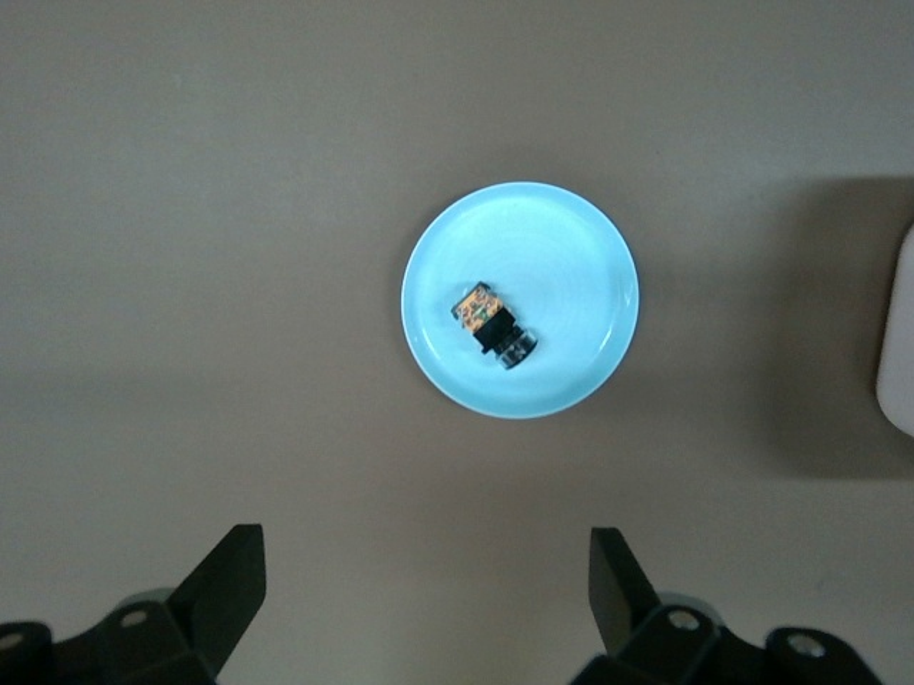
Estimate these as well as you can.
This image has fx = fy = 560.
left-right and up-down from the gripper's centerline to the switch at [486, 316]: right: 2.9 centimeters and up: 6.4 centimeters
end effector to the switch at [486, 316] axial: 26.5 centimeters
